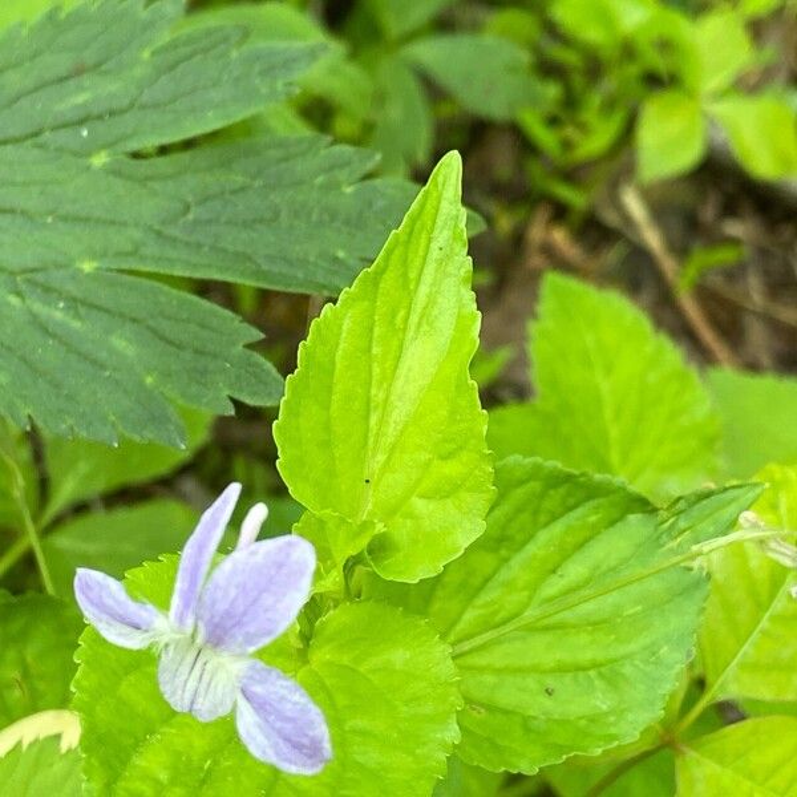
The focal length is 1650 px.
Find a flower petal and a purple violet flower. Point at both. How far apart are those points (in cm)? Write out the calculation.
Flower petal: at (201, 557), depth ≈ 12.0 cm
Purple violet flower: at (226, 635), depth ≈ 12.1 cm
Offset in the image plane ≈ 0.6 cm
Depth offset = 12.1 - 12.0 = 0.1 cm
Straight-line distance = √(offset in the image plane² + depth offset²) = √(0.6² + 0.1²) = 0.6 cm
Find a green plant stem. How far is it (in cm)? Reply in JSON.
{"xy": [611, 587], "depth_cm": 14.7}
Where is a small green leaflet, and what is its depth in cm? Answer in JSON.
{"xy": [397, 396], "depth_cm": 14.3}
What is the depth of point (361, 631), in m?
0.14
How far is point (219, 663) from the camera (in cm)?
12.5
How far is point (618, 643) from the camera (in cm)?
14.6
